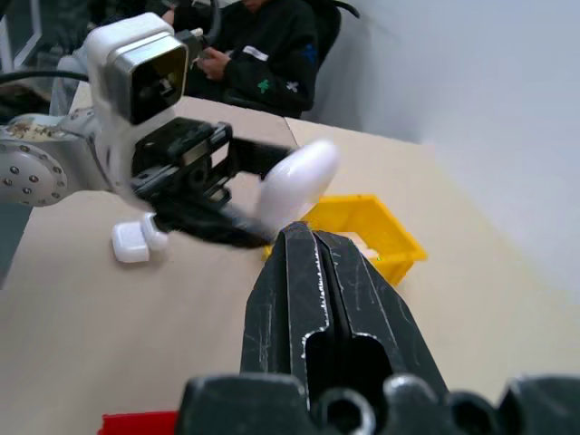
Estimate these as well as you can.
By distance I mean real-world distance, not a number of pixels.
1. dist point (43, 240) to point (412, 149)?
0.833 meters
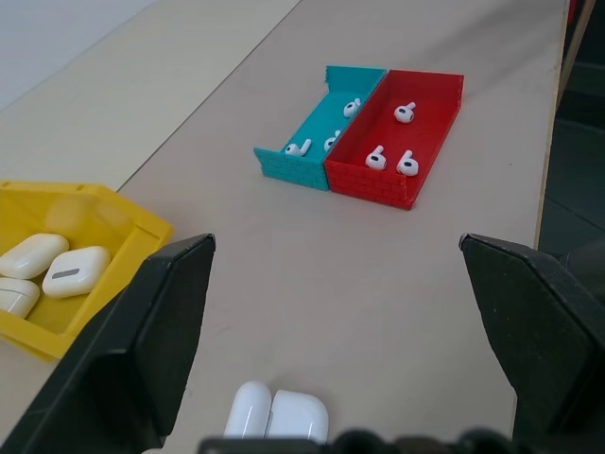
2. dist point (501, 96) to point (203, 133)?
0.316 meters
